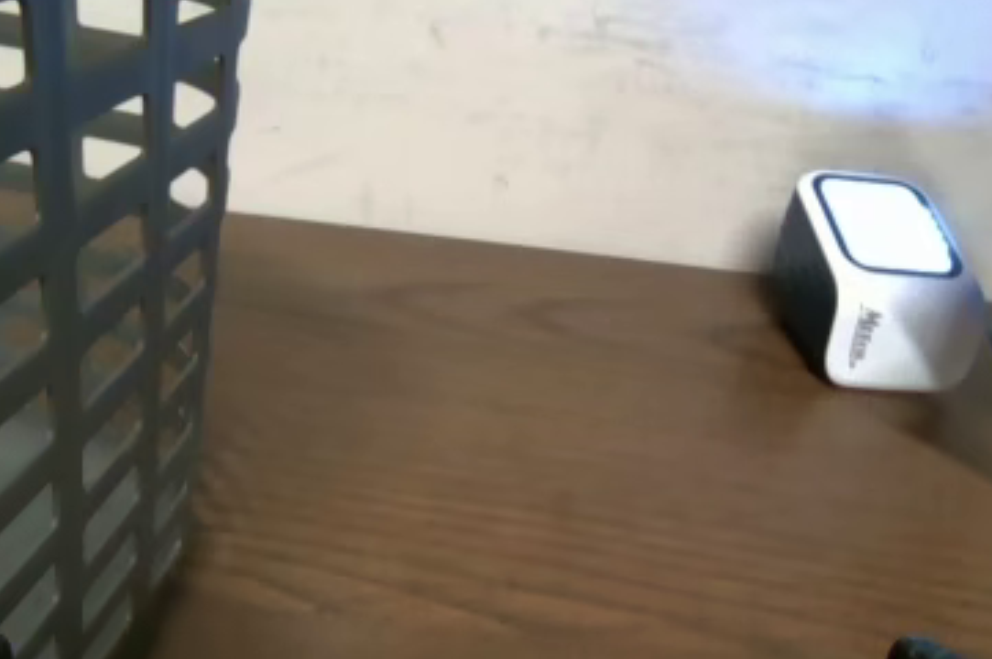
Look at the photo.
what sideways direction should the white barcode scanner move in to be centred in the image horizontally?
left
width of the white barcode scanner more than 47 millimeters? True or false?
true
